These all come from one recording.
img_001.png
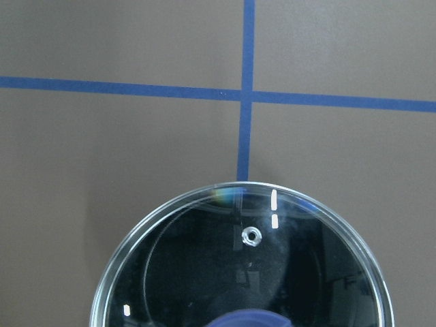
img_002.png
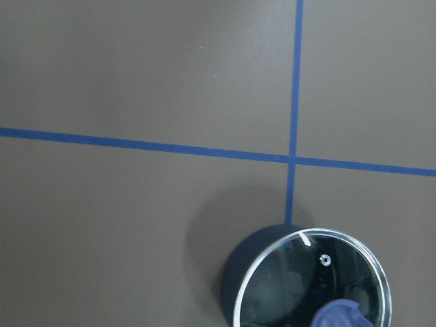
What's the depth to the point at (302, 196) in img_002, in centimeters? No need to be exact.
42 centimeters.
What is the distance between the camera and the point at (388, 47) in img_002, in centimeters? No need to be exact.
45 centimeters.
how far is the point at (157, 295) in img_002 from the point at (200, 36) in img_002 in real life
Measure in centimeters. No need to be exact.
32 centimeters.
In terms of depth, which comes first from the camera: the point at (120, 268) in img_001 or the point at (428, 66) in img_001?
The point at (120, 268) in img_001.
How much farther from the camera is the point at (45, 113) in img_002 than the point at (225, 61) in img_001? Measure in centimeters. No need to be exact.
8 centimeters.
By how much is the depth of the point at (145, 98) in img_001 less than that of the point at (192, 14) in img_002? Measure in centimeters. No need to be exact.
12 centimeters.
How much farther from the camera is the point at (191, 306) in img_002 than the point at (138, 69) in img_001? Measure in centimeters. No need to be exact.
10 centimeters.
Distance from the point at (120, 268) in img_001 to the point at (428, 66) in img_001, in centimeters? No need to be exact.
31 centimeters.
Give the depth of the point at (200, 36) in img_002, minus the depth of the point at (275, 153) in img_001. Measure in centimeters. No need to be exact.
12 centimeters.
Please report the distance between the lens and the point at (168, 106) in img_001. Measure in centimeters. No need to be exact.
28 centimeters.
